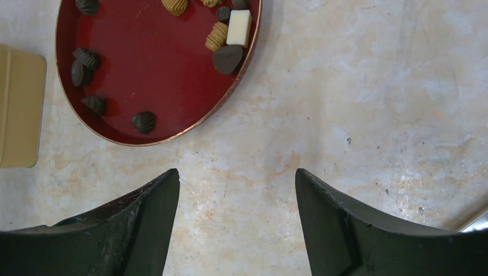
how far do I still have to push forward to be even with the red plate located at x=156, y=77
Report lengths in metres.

0.183 metres from the fingertips.

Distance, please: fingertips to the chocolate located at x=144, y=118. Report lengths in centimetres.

Around 19.8 centimetres to the chocolate located at x=144, y=118.

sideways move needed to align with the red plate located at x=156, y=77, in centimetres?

Approximately 10.6 centimetres to the left.

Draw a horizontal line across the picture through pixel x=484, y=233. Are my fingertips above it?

Yes.

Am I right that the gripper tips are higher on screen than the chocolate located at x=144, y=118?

No.

